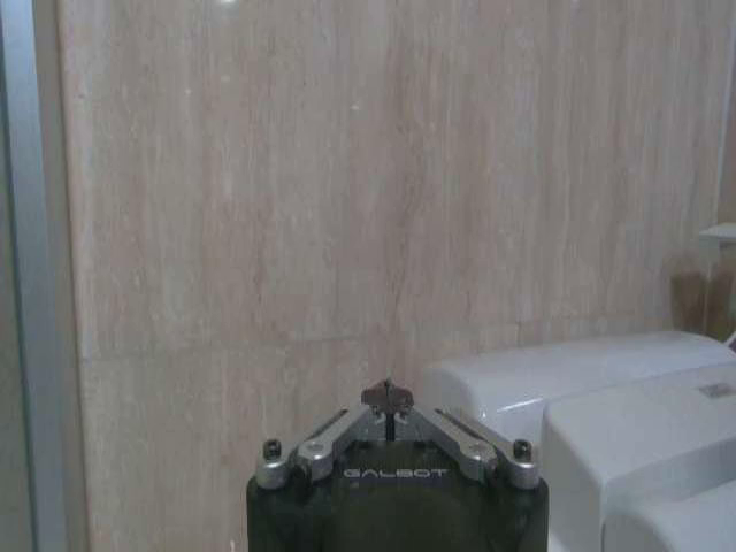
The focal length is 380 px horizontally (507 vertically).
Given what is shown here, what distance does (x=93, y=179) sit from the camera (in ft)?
1.22

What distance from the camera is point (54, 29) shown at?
0.35 metres

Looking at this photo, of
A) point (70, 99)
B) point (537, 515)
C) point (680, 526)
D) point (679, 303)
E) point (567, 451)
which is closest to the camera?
point (537, 515)

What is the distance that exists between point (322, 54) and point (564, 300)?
0.47 metres

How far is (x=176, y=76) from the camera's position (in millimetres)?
390

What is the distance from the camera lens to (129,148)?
381 mm

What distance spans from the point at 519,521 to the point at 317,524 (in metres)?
0.06

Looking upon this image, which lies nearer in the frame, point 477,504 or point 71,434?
point 477,504

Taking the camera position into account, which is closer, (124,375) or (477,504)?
(477,504)

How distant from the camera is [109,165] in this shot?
376mm

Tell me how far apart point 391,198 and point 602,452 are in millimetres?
313

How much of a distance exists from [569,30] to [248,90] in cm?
48.4

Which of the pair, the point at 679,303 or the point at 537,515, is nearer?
the point at 537,515

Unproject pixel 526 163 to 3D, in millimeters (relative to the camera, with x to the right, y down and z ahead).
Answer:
(232, -135, 562)

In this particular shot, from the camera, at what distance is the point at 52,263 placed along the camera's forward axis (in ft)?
1.12

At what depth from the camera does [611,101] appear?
61.1 cm

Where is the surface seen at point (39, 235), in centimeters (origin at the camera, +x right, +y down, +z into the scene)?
(-30.2, -3.3, 33.4)

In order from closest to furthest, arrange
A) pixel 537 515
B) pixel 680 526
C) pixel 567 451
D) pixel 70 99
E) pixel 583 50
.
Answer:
pixel 537 515
pixel 680 526
pixel 567 451
pixel 70 99
pixel 583 50

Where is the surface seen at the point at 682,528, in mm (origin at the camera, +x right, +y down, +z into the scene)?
(191, 113, 228)

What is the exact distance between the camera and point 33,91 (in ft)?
1.08

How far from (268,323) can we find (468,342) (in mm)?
289

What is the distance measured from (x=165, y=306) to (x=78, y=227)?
9.8cm

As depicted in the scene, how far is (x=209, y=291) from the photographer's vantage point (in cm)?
41.8
